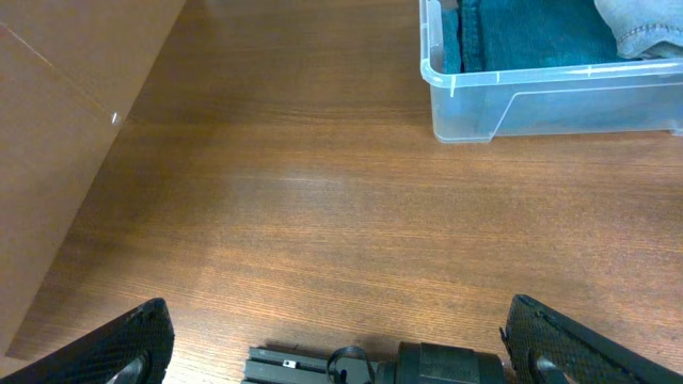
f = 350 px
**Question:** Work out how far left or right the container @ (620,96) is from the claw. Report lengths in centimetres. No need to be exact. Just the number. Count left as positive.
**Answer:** -29

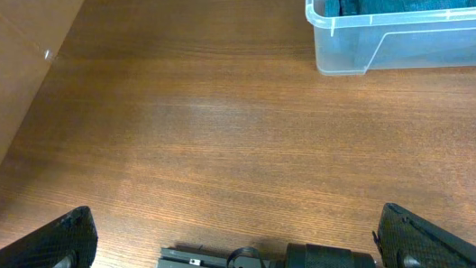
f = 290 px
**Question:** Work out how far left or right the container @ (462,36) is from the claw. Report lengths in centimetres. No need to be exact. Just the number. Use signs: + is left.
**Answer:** -27

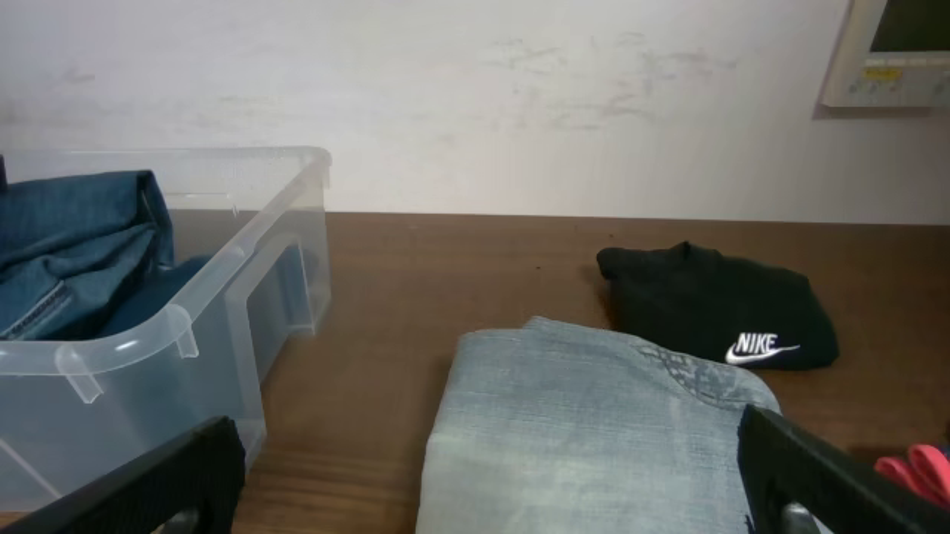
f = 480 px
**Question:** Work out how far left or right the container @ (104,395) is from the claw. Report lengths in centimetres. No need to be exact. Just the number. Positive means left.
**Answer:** 16

